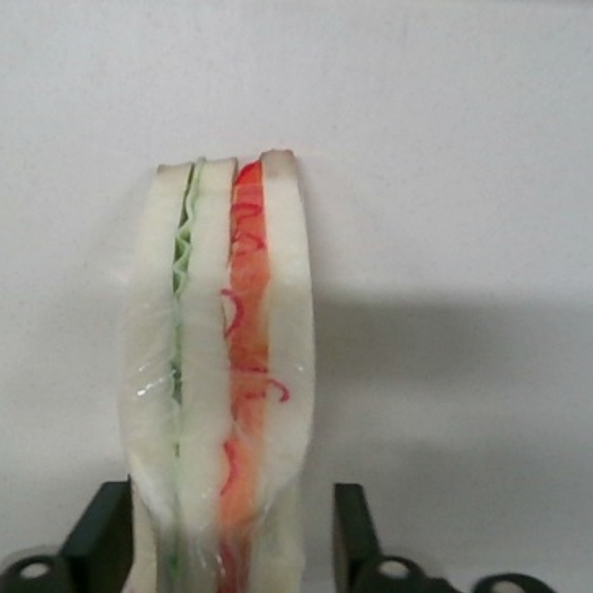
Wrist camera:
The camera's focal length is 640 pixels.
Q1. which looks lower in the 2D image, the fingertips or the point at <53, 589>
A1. In the 2D image, the point at <53, 589> appears lower than the fingertips.

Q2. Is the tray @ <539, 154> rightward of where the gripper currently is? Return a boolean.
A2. True

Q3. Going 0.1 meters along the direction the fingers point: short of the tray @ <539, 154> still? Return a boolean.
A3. False

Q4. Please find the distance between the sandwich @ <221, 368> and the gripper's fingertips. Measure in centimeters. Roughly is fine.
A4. Something like 4 centimeters.

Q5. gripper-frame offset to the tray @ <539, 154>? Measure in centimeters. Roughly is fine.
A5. Go 10 centimeters right, 9 centimeters up and 7 centimeters forward.

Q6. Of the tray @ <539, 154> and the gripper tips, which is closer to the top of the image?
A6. The tray @ <539, 154> is closer to the top edge than the gripper tips.

